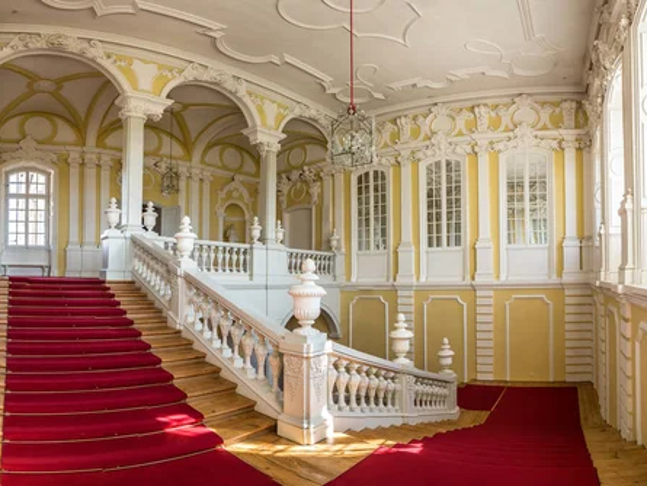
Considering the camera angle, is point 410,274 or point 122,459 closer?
point 122,459

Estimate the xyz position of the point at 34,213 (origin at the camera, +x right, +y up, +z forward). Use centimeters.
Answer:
(-685, 71, 1293)

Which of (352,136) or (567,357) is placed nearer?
(352,136)

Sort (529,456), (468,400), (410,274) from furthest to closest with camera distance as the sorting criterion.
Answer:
(410,274), (468,400), (529,456)

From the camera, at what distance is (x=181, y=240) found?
7.23 metres

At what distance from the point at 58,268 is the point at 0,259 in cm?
130

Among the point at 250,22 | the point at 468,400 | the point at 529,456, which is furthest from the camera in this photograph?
the point at 468,400

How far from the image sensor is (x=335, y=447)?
4.71 meters

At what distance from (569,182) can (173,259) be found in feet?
28.0

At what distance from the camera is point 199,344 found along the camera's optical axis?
6442mm

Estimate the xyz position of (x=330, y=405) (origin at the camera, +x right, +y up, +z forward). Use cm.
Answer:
(6, -149, 522)

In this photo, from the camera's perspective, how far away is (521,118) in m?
12.2

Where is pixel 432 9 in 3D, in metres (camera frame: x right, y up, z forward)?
(1.60, 3.45, 8.49)

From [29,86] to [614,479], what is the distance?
11.8 metres

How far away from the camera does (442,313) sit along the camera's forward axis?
1250cm

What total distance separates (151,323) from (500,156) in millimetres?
8422

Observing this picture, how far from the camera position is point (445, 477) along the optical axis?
370 cm

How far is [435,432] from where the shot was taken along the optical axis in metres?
6.55

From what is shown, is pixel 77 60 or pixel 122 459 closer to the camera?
pixel 122 459

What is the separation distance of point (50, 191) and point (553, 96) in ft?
37.3

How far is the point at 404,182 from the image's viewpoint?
1284 cm

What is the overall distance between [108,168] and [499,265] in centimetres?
925

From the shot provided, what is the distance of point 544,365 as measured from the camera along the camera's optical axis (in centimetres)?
1189
